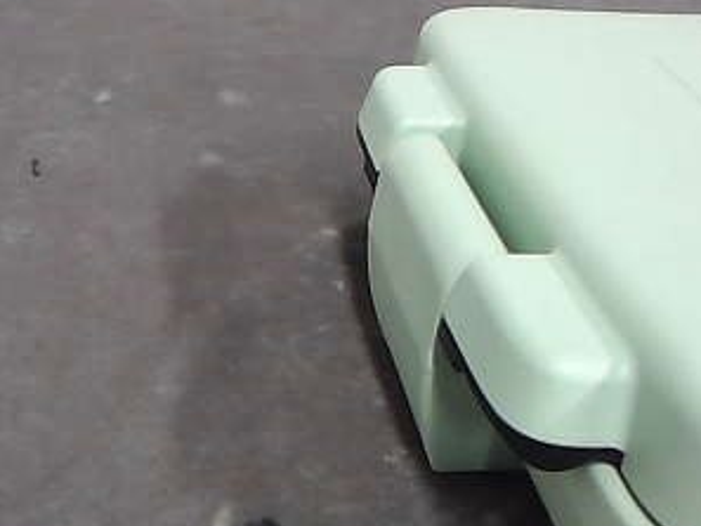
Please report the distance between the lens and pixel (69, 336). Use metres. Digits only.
0.348

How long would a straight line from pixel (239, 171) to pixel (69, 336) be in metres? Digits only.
0.143

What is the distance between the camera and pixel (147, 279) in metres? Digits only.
0.383

